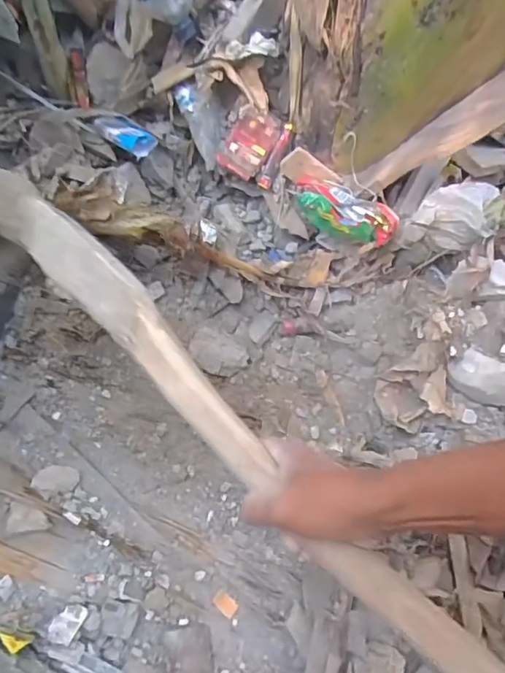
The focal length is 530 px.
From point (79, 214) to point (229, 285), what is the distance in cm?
28.1

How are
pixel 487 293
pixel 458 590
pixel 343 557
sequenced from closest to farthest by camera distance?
pixel 343 557 < pixel 458 590 < pixel 487 293

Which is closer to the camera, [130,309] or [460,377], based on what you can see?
[130,309]

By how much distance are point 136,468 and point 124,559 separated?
0.14 metres

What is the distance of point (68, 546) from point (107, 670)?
0.564ft

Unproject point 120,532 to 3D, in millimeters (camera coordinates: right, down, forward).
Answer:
(-199, 294, 798)

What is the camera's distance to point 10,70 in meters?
0.87

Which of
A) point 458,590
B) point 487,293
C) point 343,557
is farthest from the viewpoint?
point 487,293

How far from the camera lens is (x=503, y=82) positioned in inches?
28.24

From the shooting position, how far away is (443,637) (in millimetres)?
379

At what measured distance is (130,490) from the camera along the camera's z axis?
83.8 centimetres

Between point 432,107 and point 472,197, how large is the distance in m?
0.14

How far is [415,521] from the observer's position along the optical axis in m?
0.37

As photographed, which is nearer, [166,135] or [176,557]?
[176,557]

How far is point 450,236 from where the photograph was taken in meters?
0.82

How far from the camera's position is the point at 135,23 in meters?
0.79

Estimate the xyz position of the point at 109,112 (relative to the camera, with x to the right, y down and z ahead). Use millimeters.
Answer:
(-231, -360, 856)

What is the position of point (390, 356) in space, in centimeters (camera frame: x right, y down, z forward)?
(23.8, 3.5, 91.5)

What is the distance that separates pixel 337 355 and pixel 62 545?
1.724 ft

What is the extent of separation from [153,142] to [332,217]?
1.029ft

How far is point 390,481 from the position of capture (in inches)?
14.85

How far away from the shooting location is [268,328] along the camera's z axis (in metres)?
0.96

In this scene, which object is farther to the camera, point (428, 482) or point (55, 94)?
point (55, 94)
